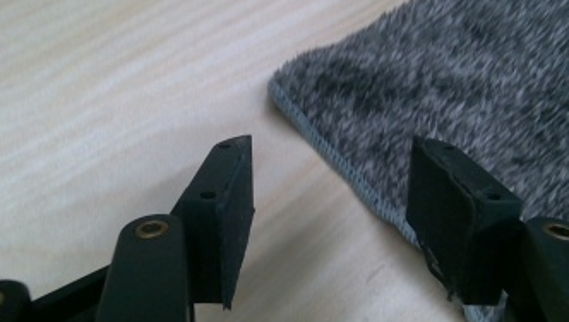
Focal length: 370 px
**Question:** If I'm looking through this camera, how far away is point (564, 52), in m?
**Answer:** about 0.177 m

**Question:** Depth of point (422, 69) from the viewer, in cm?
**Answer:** about 16.0 cm

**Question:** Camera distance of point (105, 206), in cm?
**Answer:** about 13.0 cm

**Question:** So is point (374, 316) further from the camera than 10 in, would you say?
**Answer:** no

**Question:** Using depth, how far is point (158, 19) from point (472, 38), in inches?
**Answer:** about 5.7 in

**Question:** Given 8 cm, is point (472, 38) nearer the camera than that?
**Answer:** no

